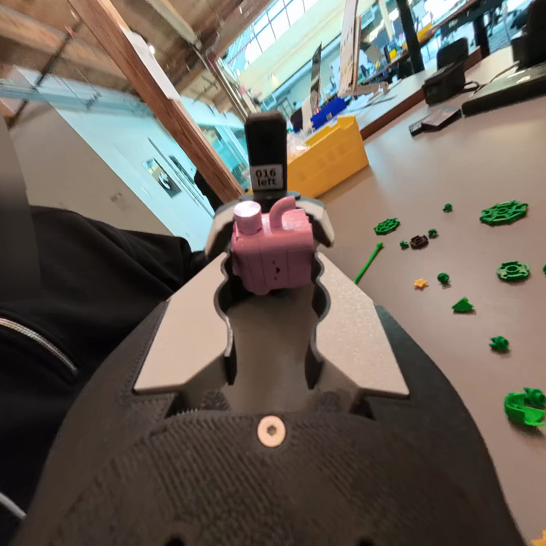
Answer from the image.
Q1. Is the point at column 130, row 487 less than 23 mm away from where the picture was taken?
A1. nope

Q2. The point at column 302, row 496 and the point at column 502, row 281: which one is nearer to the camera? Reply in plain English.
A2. Of the point at column 302, row 496 and the point at column 502, row 281, the shallower in depth is the point at column 302, row 496.

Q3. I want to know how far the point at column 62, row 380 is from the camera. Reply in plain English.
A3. Measured from the camera, the point at column 62, row 380 is 206 mm away.

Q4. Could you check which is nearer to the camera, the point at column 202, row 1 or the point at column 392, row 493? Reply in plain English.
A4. When the point at column 202, row 1 and the point at column 392, row 493 are compared by distance to the camera, the closer is the point at column 392, row 493.

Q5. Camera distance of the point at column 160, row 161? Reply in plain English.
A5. The depth at the point at column 160, row 161 is 4617 mm.

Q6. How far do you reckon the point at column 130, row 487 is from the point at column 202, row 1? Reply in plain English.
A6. Taking depth into account, the point at column 130, row 487 and the point at column 202, row 1 are 6458 mm apart.

